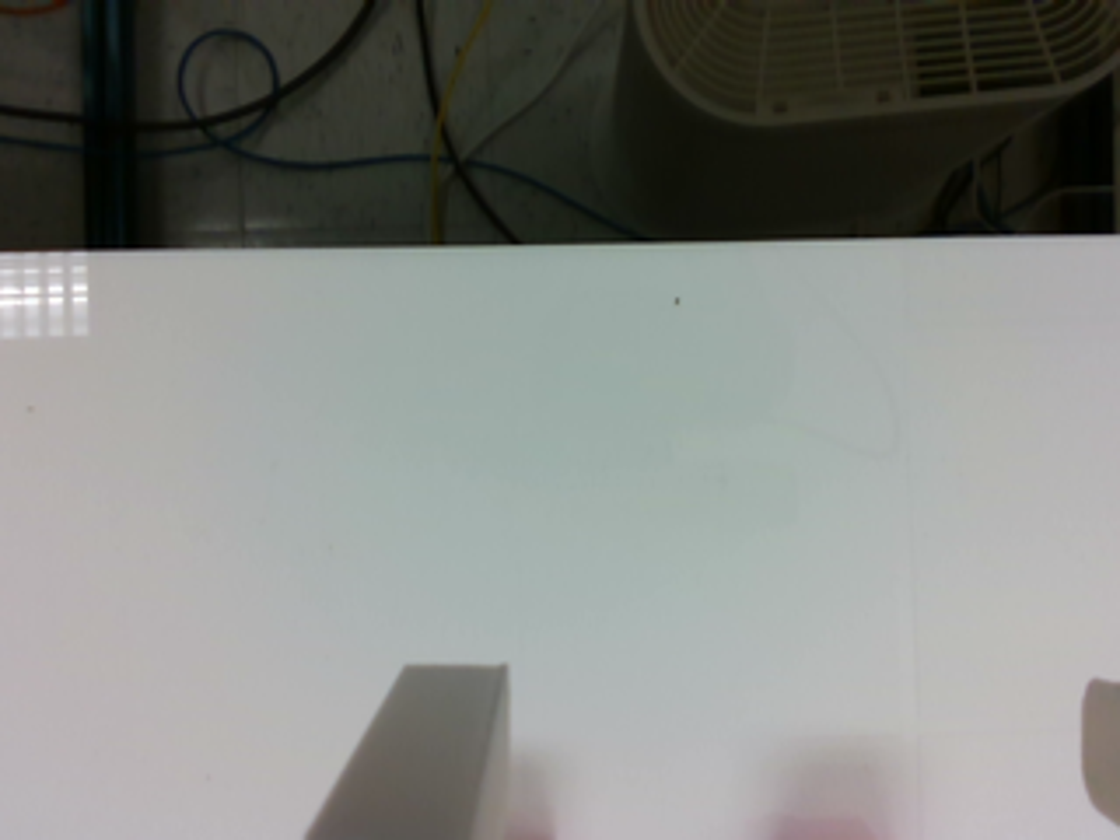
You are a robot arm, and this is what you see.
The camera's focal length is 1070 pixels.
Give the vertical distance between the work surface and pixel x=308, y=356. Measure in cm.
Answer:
0.0 centimetres
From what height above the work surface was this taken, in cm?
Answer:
31.8 centimetres
